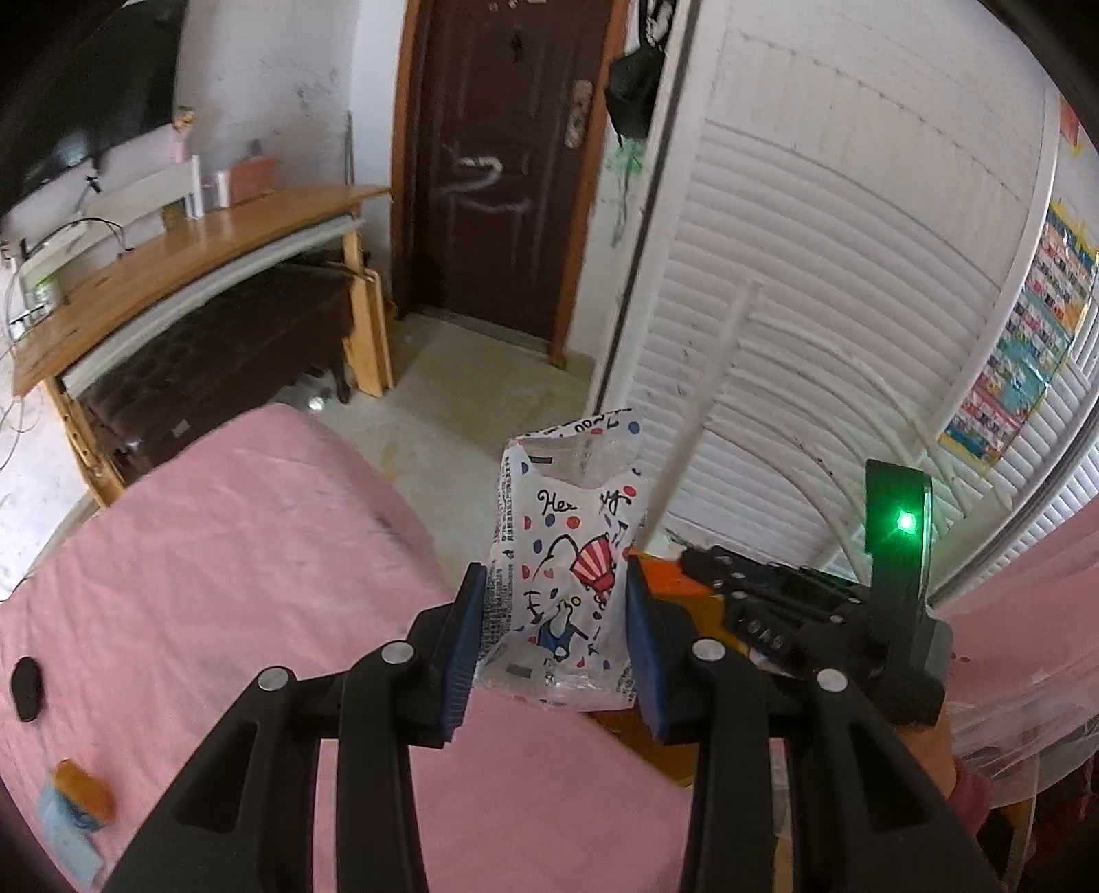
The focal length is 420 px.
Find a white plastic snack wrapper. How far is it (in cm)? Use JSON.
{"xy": [567, 571], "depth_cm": 11.6}
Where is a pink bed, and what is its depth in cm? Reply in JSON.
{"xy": [227, 571], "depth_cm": 18.1}
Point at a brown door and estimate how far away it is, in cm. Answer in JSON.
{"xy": [502, 165], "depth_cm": 130.7}
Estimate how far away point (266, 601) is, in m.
0.177
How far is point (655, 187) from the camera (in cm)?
63.5
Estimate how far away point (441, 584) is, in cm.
21.4
